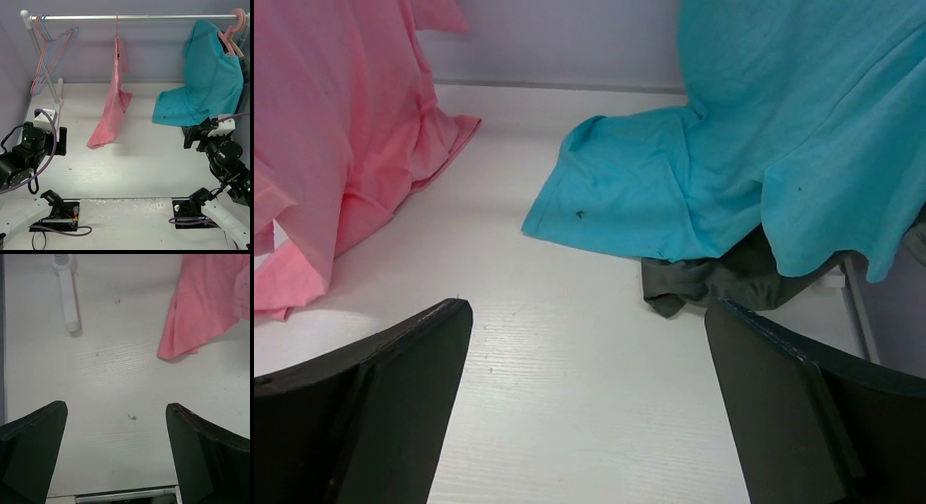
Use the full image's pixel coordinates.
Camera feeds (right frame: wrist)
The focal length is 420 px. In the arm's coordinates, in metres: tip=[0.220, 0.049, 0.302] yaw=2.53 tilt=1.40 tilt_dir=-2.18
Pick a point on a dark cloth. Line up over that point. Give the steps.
Dark cloth: pixel (717, 277)
Where the gripper would land: (594, 431)
Error right in the image: about 0.140 m
Error up in the image: about 0.159 m
Image right, in the arm's axes = (cos(yaw), sin(yaw)) = (cos(2.53), sin(2.53)) = (-0.819, 0.574)
Image up, in the arm's axes = (-sin(yaw), cos(yaw)) = (-0.574, -0.819)
Move = error right * image right + error up * image up = 0.140 * (-0.819, 0.574) + 0.159 * (-0.574, -0.819) = (-0.206, -0.050) m
Target = tip + move = (0.220, 0.049) + (-0.206, -0.050) = (0.014, -0.001) m
Length of the move = sqrt((-0.206)^2 + (-0.050)^2) = 0.212 m
Already lined up (within 0.02 m)? 0.212 >= 0.02, so no
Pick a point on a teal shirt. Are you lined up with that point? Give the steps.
Teal shirt: pixel (758, 138)
Where the gripper would land: (594, 431)
Error right in the image: about 0.175 m
Error up in the image: about 0.267 m
Image right, in the arm's axes = (cos(yaw), sin(yaw)) = (cos(2.53), sin(2.53)) = (-0.819, 0.574)
Image up, in the arm's axes = (-sin(yaw), cos(yaw)) = (-0.574, -0.819)
Move = error right * image right + error up * image up = 0.175 * (-0.819, 0.574) + 0.267 * (-0.574, -0.819) = (-0.297, -0.118) m
Target = tip + move = (0.220, 0.049) + (-0.297, -0.118) = (-0.077, -0.069) m
Length of the move = sqrt((-0.297)^2 + (-0.118)^2) = 0.320 m
Lined up (within 0.02 m)? 0.320 >= 0.02, so no
